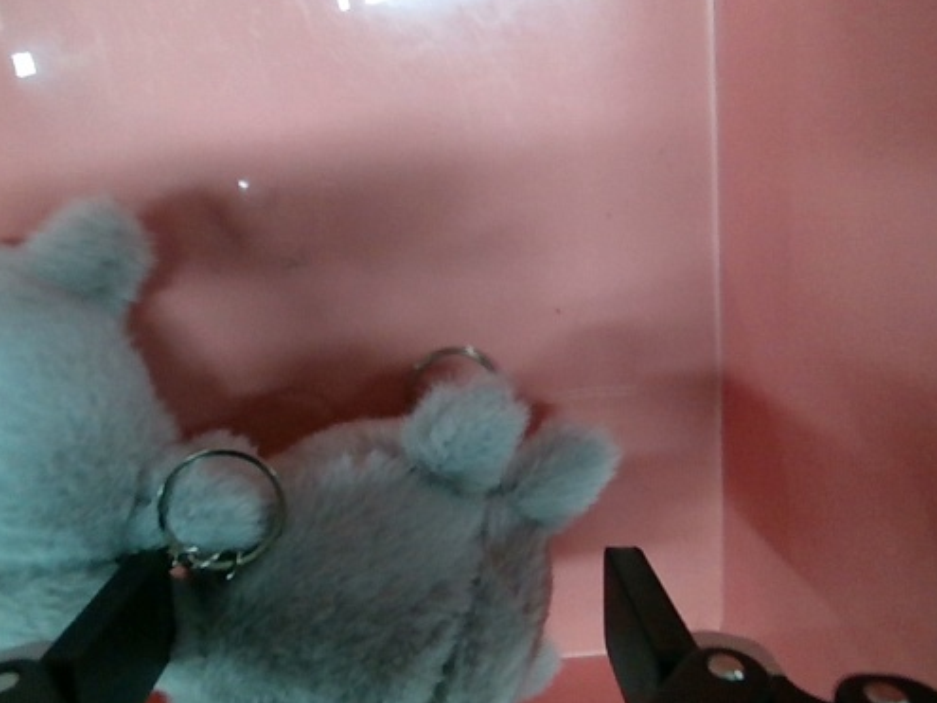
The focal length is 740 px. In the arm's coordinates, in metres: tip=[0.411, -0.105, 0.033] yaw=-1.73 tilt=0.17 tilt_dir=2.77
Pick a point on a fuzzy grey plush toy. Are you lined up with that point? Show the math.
Fuzzy grey plush toy: pixel (4, 444)
Spot straight below the gripper: (387, 563)
Offset right in the picture ≈ -0.065 m
Offset up in the picture ≈ 0.042 m
Picture right, in the arm's axes = (cos(yaw), sin(yaw)) = (cos(-1.73), sin(-1.73)) = (-0.159, -0.987)
Picture up, in the arm's axes = (-sin(yaw), cos(yaw)) = (0.987, -0.159)
Move = offset right × picture right + offset up × picture up = -0.065 × (-0.159, -0.987) + 0.042 × (0.987, -0.159) = (0.052, 0.057) m
New position = tip + move = (0.411, -0.105) + (0.052, 0.057) = (0.463, -0.048) m
Distance to move = √(0.052² + 0.057²) = 0.077 m
Lined up (within 0.02 m)? 0.077 ≥ 0.02, so no
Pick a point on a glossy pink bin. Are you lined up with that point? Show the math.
Glossy pink bin: pixel (655, 122)
Spot straight below the gripper: (387, 563)
Offset right in the picture ≈ 0.062 m
Offset up in the picture ≈ 0.094 m
Picture right, in the arm's axes = (cos(yaw), sin(yaw)) = (cos(-1.73), sin(-1.73)) = (-0.159, -0.987)
Picture up, in the arm's axes = (-sin(yaw), cos(yaw)) = (0.987, -0.159)
Move = offset right × picture right + offset up × picture up = 0.062 × (-0.159, -0.987) + 0.094 × (0.987, -0.159) = (0.083, -0.076) m
New position = tip + move = (0.411, -0.105) + (0.083, -0.076) = (0.494, -0.181) m
Distance to move = √(0.083² + (-0.076)²) = 0.113 m
Lined up (within 0.02 m)? 0.113 ≥ 0.02, so no
